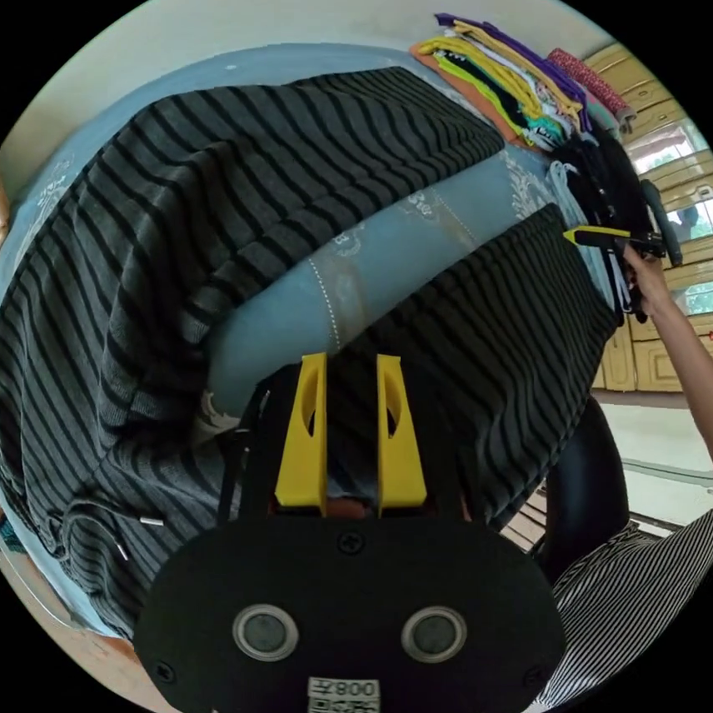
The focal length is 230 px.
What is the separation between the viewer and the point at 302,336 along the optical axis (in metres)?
0.188

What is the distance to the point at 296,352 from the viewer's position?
0.606ft

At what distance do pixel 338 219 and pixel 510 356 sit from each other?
0.220m

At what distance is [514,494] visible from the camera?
0.205 meters

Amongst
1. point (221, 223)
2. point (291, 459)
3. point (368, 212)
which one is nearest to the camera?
point (291, 459)

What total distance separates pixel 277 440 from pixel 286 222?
183mm

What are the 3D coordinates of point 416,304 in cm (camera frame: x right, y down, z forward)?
(5.2, -4.6, 19.9)

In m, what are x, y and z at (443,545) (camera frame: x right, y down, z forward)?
(0.022, 0.046, 0.043)

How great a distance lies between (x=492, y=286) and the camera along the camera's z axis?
0.227m

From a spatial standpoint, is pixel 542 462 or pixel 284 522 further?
pixel 542 462

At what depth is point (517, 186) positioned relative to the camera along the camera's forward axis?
30.0 centimetres

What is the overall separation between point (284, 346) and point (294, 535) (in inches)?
6.04

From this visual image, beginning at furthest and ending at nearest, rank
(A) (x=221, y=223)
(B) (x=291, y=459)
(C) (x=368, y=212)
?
(C) (x=368, y=212) → (A) (x=221, y=223) → (B) (x=291, y=459)

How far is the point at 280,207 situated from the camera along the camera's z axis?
0.181 metres

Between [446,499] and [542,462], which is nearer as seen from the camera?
[446,499]

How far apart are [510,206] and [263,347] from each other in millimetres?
409

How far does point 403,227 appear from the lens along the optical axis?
0.740 ft

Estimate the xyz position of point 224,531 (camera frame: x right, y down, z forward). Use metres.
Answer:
(-0.034, 0.045, 0.044)

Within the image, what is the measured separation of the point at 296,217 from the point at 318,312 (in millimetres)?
89

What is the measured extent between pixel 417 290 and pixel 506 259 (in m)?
0.147

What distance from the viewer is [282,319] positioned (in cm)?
18.6

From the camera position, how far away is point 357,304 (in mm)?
204

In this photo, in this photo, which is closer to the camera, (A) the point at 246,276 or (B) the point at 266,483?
(B) the point at 266,483
